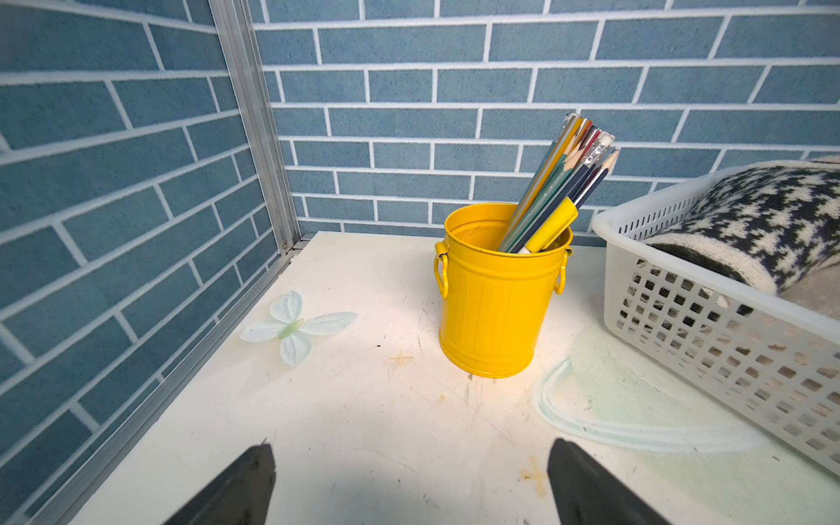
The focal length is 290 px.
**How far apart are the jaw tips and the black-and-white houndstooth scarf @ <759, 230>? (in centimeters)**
30.4cm

